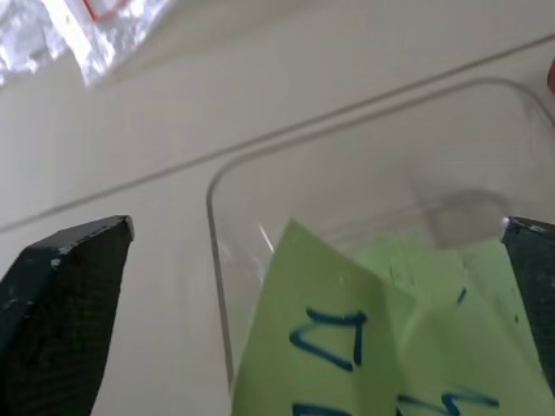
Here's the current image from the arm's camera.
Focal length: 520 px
> The green note located at (x=321, y=404) vs the spot at (x=18, y=42): is the first one farther from the camera?
No
> Is the spot at (x=56, y=393) or is the spot at (x=90, y=196) the farther one from the camera?
The spot at (x=90, y=196)
> Assess if the spot at (x=37, y=389) is at a larger distance from the camera than the spot at (x=65, y=185).
No
